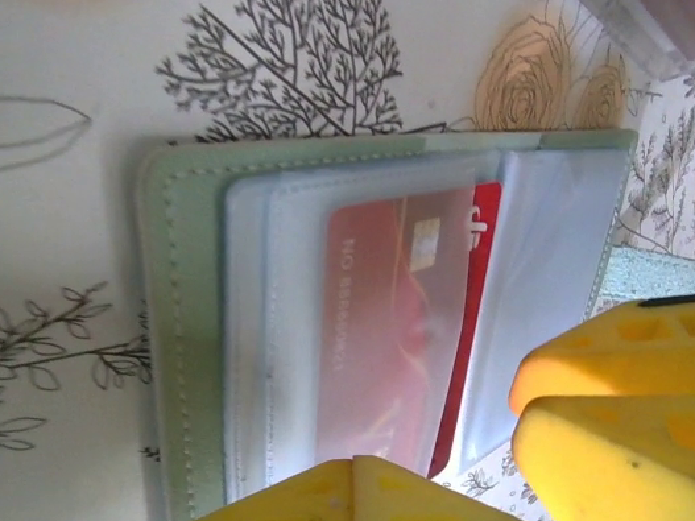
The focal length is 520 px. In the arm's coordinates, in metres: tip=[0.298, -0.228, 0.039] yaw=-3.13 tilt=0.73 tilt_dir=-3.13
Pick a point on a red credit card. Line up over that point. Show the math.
Red credit card: at (380, 322)
Spot straight below the gripper: (292, 432)
Error right in the image ≈ 0.025 m
Error up in the image ≈ 0.017 m
Image right, in the arm's axes = (cos(yaw), sin(yaw)) = (cos(-3.13), sin(-3.13)) = (-1.000, -0.012)
Image up, in the arm's axes = (-sin(yaw), cos(yaw)) = (0.012, -1.000)
Move = error right × image right + error up × image up = 0.025 × (-1.000, -0.012) + 0.017 × (0.012, -1.000) = (-0.025, -0.017) m
Goal = tip + move = (0.298, -0.228) + (-0.025, -0.017) = (0.273, -0.245) m
Distance to move = √((-0.025)² + (-0.017)²) = 0.030 m
Already lined up (within 0.02 m)? 0.030 ≥ 0.02, so no
